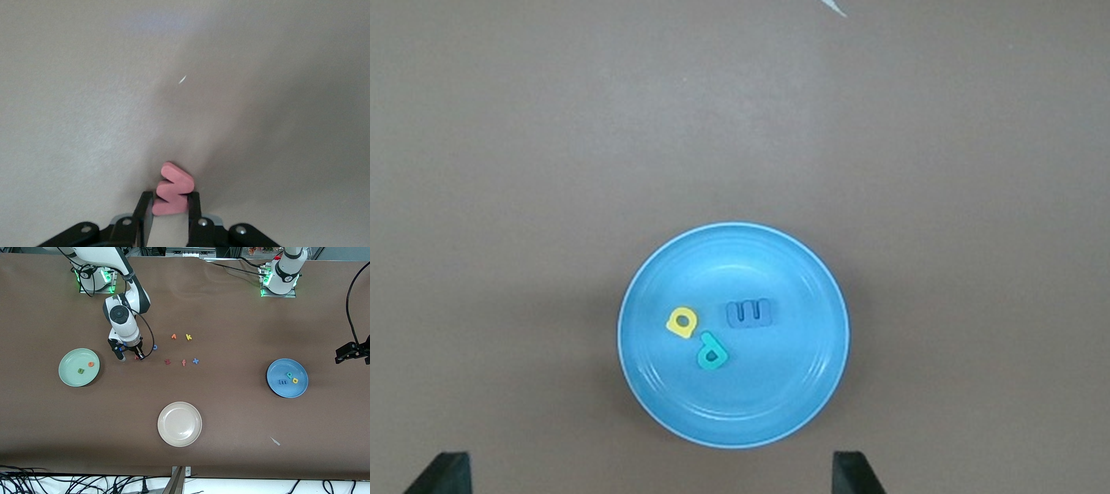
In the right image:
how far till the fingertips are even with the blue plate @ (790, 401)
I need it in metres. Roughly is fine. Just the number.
0.36
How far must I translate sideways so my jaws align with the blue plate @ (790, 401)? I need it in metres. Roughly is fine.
right: 0.10
